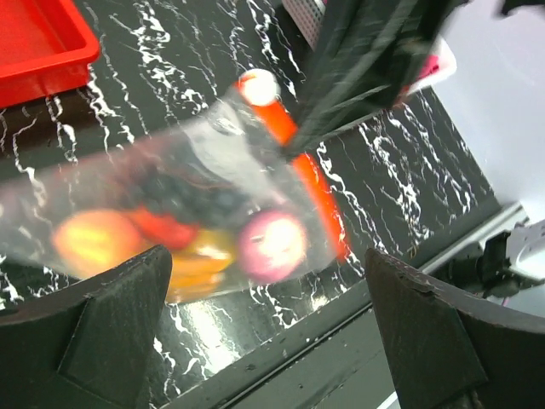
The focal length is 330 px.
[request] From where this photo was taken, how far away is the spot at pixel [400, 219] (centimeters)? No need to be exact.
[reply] Around 61 cm
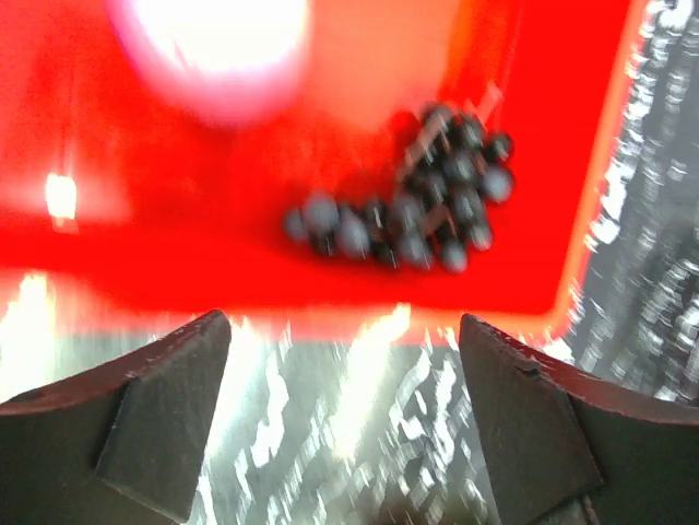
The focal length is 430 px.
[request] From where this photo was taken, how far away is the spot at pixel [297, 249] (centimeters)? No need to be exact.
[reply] Around 24 cm
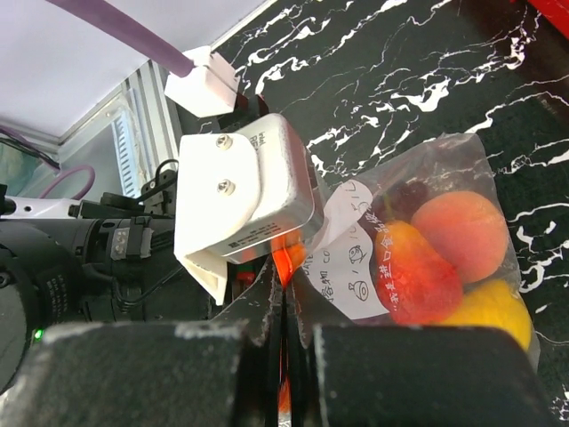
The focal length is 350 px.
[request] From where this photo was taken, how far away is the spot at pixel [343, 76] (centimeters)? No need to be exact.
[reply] Around 40 cm
